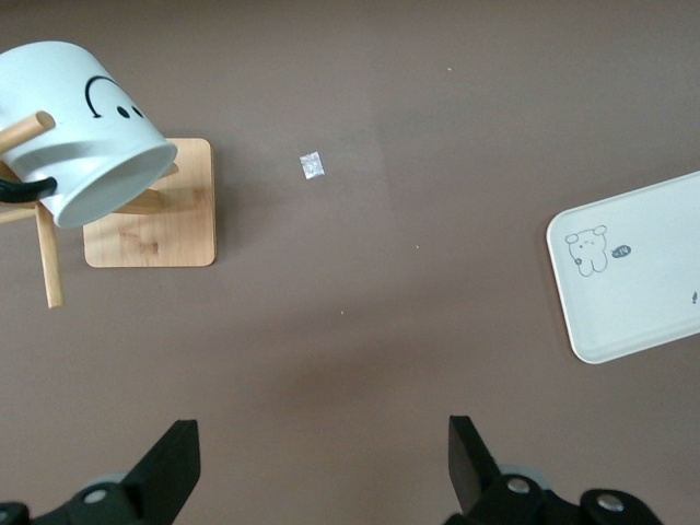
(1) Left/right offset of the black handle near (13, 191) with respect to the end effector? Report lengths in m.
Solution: left 0.173 m
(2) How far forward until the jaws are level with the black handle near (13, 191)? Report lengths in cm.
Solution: 7.0 cm
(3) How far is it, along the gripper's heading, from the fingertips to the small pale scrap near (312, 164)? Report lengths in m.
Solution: 0.391 m
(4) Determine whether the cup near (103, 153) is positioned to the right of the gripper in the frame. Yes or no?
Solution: no
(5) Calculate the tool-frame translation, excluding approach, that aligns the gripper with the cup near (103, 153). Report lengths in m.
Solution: left 0.137 m, then up 0.121 m
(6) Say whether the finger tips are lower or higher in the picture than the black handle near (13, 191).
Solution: lower
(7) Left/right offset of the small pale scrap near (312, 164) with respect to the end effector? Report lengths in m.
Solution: left 0.043 m
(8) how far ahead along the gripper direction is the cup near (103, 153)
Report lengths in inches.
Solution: 3.7 in
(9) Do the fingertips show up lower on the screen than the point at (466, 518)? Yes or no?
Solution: no
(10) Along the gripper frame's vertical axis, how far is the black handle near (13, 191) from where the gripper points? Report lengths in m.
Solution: up 0.097 m
